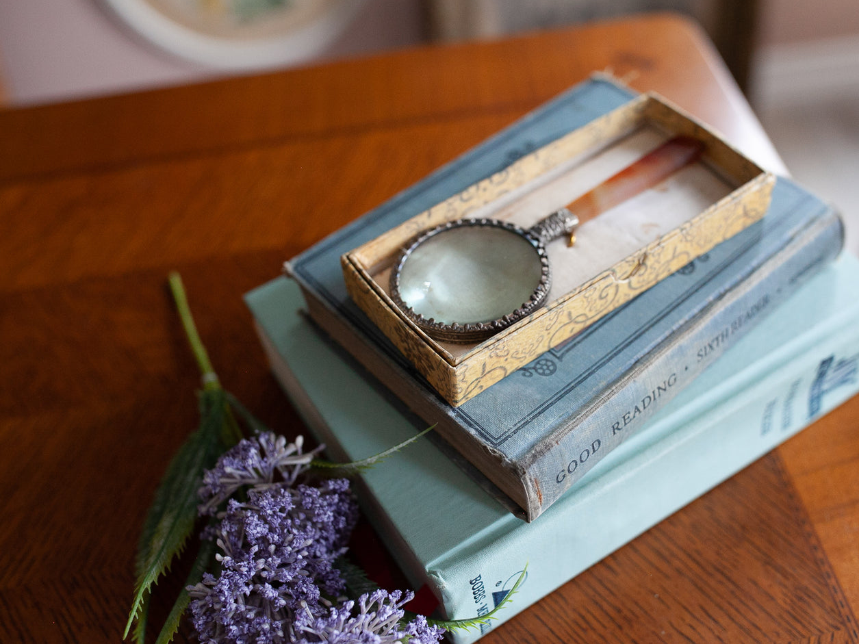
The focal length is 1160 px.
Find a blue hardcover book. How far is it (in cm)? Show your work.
Location: (595, 360)
Endpoints: (370, 368), (837, 253)
Span in pixels = √((837 - 370)² + (368 - 253)²) = 481 px
Actual span ≈ 17.3 cm
Depth = focal length · actual span / span in pixels = 1160 · 17.3 / 481 = 41.7 cm
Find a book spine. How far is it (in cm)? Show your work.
Location: (671, 367)
Endpoints: (526, 492), (840, 224)
Span in pixels = √((840 - 526)² + (492 - 224)²) = 413 px
Actual span ≈ 14.7 cm
Depth = focal length · actual span / span in pixels = 1160 · 14.7 / 413 = 41.3 cm
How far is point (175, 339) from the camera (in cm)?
51.3
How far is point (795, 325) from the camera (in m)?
0.446
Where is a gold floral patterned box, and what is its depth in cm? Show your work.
Location: (593, 251)
Endpoints: (385, 331), (738, 153)
Span in pixels = √((738 - 385)² + (331 - 153)²) = 395 px
Actual span ≈ 15.0 cm
Depth = focal length · actual span / span in pixels = 1160 · 15.0 / 395 = 44.1 cm
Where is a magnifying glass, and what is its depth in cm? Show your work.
Location: (508, 255)
Endpoints: (408, 315), (701, 145)
Span in pixels = √((701 - 408)² + (315 - 145)²) = 339 px
Actual span ≈ 12.5 cm
Depth = focal length · actual span / span in pixels = 1160 · 12.5 / 339 = 42.8 cm
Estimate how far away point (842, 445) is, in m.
0.461
